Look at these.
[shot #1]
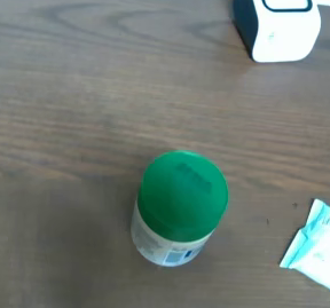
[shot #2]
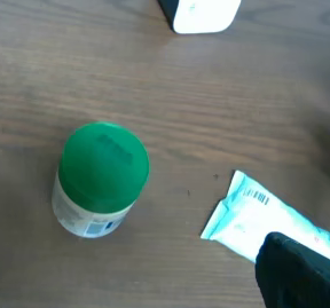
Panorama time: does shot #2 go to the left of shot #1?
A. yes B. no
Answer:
B
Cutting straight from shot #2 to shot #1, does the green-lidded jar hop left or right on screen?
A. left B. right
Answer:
B
